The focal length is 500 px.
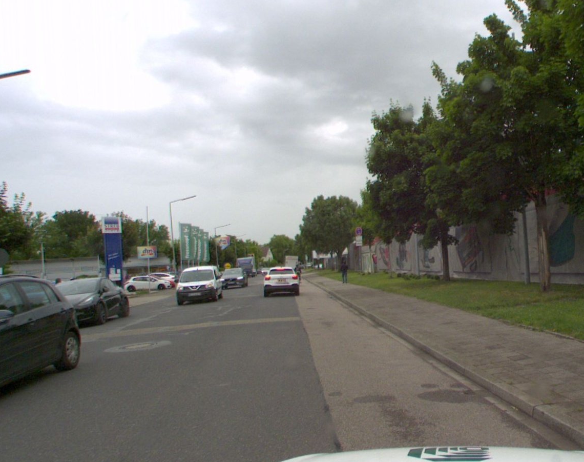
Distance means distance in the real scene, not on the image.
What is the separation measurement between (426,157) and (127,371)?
1548 cm

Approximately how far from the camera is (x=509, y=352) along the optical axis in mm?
6950

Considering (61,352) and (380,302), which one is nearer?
(61,352)

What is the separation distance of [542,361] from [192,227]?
2345 inches

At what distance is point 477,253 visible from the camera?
80.3 feet

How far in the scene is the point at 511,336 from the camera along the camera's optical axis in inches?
319

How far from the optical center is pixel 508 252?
2078 cm

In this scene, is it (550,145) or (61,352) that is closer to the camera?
(61,352)

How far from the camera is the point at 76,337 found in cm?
967

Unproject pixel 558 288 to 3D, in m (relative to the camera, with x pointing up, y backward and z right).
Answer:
(-1.81, -14.56, 8.61)

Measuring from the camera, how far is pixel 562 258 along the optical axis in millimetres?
16165

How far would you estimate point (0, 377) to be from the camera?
24.1 ft

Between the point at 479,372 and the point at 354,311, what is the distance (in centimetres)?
1095

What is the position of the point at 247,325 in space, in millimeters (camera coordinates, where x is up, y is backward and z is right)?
(-2478, -13972, -1021)

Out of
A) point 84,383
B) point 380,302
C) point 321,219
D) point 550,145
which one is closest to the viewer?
point 84,383

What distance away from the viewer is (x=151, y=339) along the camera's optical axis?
12.9 metres

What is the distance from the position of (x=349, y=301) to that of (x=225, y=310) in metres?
4.63

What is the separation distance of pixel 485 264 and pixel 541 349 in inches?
698

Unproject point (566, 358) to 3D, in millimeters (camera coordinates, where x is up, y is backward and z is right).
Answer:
(-1712, -5994, 3703)

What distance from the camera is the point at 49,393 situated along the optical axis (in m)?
7.84

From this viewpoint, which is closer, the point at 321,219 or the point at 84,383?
the point at 84,383

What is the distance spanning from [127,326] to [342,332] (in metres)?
7.98

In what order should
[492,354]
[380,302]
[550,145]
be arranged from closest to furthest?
[492,354] < [550,145] < [380,302]
